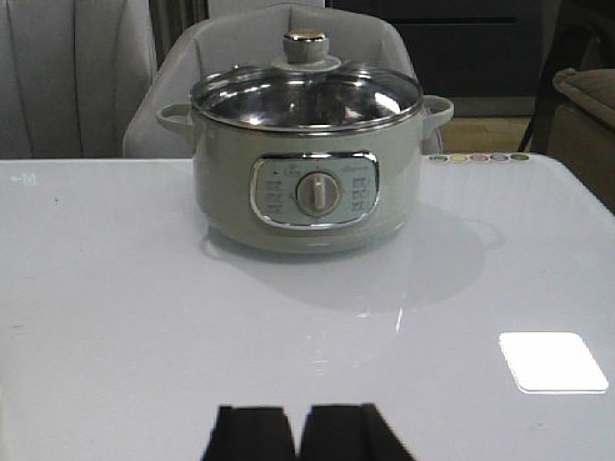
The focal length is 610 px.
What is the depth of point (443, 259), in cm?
63.2
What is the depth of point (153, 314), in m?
0.551
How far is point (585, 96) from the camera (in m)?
1.513
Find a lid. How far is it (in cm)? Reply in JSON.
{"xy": [310, 93], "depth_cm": 60.0}
